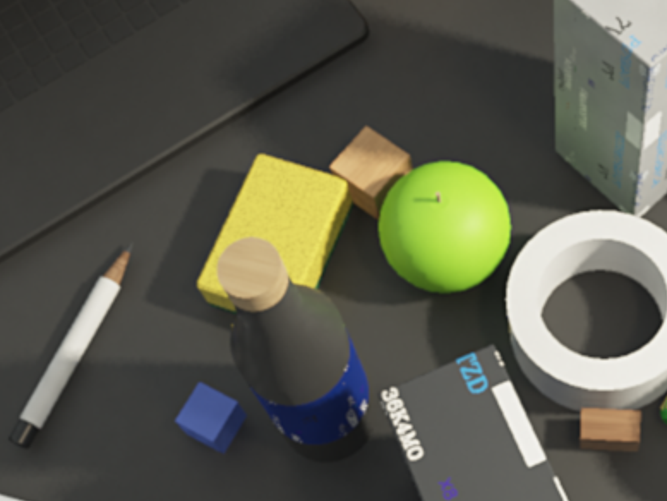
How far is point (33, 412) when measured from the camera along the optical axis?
84.9 cm

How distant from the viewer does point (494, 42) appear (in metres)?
0.920

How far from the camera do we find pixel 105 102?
0.935m

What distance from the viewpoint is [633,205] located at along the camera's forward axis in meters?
0.832

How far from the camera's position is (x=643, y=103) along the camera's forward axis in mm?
718

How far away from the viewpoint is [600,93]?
2.480 feet

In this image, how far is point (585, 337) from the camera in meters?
0.827

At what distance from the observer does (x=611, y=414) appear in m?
0.783
